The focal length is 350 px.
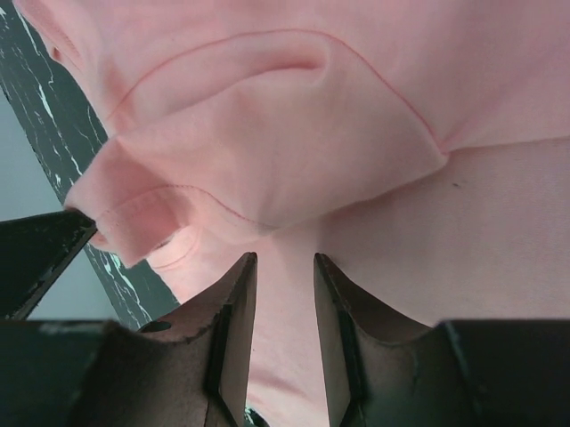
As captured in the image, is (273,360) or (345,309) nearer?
(345,309)

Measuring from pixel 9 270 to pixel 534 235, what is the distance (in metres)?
0.18

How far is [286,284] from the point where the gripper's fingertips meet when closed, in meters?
0.03

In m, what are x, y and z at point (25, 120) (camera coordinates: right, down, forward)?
(-0.270, -0.099, 0.353)

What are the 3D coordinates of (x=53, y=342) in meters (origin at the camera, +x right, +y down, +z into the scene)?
(-0.023, 0.012, 0.033)

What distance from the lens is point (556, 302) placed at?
0.10 meters

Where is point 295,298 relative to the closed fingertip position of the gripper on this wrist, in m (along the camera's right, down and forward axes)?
(0.005, 0.022, 0.029)

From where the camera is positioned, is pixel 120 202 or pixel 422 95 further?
pixel 120 202

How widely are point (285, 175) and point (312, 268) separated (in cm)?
5.3

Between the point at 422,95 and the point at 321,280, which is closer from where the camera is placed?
the point at 422,95

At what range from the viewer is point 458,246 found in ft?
0.36

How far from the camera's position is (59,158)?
1.102 feet

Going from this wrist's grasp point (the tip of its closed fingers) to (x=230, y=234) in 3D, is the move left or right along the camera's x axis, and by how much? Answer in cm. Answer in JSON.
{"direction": "left", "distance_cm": 2.5}

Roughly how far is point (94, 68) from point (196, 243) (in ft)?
0.38

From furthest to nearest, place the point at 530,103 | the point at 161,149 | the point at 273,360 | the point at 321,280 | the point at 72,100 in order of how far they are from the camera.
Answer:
the point at 72,100
the point at 273,360
the point at 161,149
the point at 321,280
the point at 530,103

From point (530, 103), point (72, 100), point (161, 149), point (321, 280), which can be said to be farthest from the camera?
point (72, 100)

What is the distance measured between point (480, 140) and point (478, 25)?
2.8cm

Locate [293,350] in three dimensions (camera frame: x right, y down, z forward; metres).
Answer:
(0.003, 0.077, 0.201)

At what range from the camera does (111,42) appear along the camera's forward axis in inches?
6.94

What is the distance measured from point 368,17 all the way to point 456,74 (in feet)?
0.09

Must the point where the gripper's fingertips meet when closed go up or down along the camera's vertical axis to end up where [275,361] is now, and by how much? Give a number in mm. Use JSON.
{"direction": "down", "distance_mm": 72}

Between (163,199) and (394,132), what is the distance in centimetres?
10.7

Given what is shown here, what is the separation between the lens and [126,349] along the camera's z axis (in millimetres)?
39

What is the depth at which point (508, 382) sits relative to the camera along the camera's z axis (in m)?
0.03

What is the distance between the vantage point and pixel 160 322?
0.08 m

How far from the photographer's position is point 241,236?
157mm

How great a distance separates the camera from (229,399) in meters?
0.08
